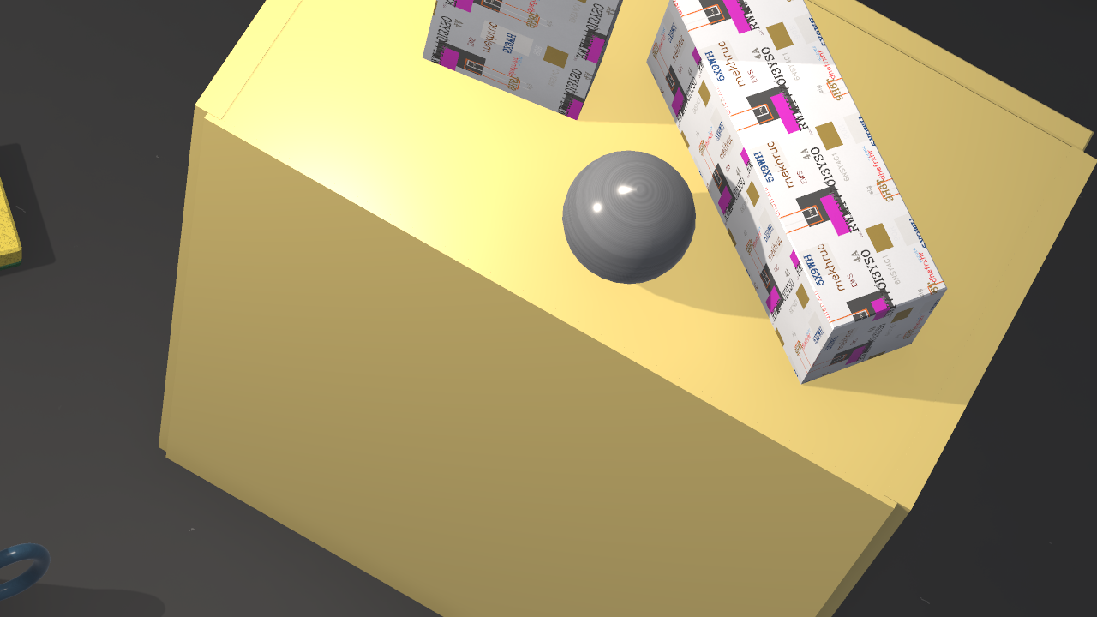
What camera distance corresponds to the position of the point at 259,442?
2049mm

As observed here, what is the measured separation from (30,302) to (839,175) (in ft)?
2.38

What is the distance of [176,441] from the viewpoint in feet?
6.97

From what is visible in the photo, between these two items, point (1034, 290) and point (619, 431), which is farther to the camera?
point (1034, 290)

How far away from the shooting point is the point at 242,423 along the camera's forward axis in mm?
2036

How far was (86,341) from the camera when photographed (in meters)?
2.18

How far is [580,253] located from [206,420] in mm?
475

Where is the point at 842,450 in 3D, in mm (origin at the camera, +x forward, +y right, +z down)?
(1676, 147, 71)

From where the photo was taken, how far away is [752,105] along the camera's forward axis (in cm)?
165.8

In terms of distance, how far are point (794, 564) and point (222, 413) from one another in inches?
16.57

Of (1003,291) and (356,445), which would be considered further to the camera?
(356,445)

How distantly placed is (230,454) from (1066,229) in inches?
24.36

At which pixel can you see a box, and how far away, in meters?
(795, 180), 1.646 meters

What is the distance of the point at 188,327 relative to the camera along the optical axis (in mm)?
1949

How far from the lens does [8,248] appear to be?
216.9cm

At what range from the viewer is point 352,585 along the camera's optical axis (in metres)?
2.14

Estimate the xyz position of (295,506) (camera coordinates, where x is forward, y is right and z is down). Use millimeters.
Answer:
(2113, -160, 125)
